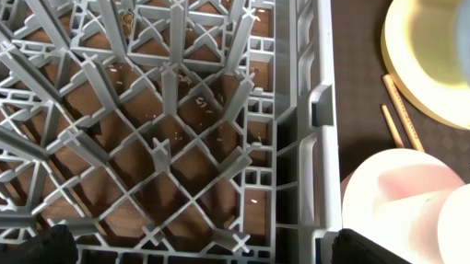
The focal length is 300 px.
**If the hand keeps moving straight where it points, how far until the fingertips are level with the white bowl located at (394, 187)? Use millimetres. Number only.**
127

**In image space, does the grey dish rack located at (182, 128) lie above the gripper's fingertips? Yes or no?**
yes

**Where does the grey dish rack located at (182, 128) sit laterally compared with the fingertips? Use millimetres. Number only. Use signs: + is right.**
-19

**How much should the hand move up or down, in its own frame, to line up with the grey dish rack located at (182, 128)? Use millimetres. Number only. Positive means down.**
42

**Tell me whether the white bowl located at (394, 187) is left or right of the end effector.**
right

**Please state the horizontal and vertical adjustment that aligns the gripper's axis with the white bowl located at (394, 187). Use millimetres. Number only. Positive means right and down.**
155, 70

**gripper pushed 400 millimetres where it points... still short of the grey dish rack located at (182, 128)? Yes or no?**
no

